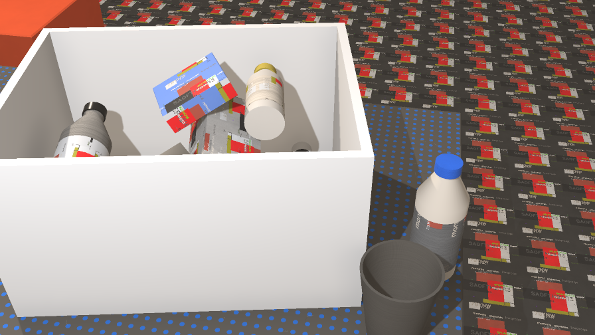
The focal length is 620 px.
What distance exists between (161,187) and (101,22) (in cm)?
171.8

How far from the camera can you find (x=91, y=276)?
2.239 ft

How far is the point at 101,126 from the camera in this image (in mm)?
778

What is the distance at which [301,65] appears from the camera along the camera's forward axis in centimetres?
85.7

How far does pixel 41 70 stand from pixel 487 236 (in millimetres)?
1530

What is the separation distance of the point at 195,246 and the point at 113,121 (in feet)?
1.072

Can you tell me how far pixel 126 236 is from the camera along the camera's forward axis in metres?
0.647

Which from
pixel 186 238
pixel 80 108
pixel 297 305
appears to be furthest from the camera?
pixel 80 108

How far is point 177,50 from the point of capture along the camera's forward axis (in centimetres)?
83.6

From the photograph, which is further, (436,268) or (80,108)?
(80,108)

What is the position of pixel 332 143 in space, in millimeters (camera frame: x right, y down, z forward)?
(53, -37, 940)

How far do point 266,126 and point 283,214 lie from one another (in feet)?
0.453

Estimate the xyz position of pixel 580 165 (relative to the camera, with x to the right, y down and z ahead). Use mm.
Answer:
(1020, -6, 2240)

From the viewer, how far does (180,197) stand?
2.027 ft

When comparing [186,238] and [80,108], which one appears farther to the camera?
[80,108]

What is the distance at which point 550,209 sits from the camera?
2.054m

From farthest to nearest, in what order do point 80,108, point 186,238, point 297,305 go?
point 80,108 → point 297,305 → point 186,238

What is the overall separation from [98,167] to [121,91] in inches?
12.04

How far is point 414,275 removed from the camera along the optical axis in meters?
0.688

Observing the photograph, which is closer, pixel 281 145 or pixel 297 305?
pixel 297 305

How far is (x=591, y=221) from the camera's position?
2.008 meters

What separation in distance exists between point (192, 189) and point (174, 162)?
0.037m

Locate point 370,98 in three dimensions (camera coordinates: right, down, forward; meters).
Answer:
(0.309, -0.292, 2.613)
